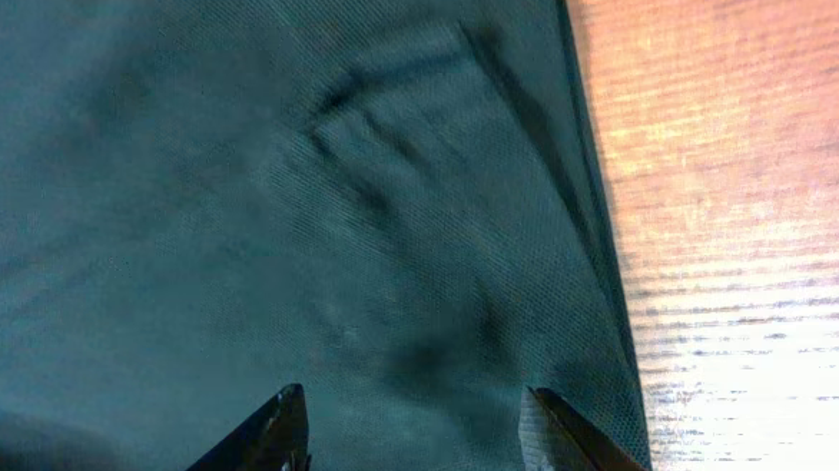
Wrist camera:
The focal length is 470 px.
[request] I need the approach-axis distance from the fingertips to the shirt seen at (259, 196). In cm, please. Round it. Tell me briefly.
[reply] 4cm forward.
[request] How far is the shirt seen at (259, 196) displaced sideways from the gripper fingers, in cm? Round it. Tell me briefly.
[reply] Looks like 4cm left.
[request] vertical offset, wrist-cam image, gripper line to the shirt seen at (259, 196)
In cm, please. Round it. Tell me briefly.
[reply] 3cm up relative to the gripper axis.
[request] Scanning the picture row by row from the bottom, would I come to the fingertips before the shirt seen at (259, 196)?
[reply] Yes.
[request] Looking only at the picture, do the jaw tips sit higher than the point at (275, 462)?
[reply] Yes.
